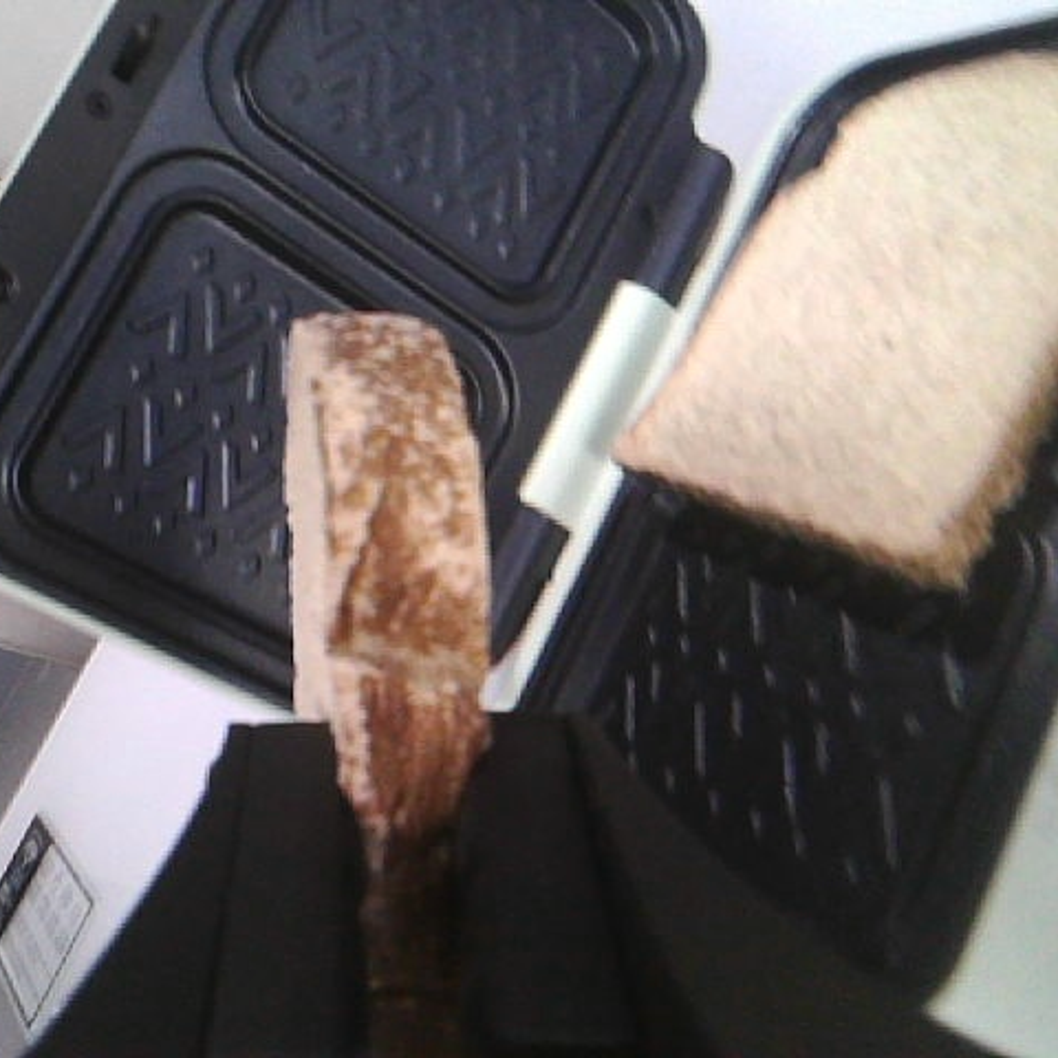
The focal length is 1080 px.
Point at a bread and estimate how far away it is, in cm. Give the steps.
Pixel: (882, 362)
Opposite edges: (783, 525), (1057, 55)
Size in pixels = √((1057 − 783)² + (525 − 55)²) = 544 px
Physical size ≈ 13.8 cm
Depth = focal length × physical size / size in pixels = 1080 × 13.8 / 544 = 27.4 cm
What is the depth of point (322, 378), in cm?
12.0
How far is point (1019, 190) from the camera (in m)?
0.26
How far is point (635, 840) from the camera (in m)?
0.09
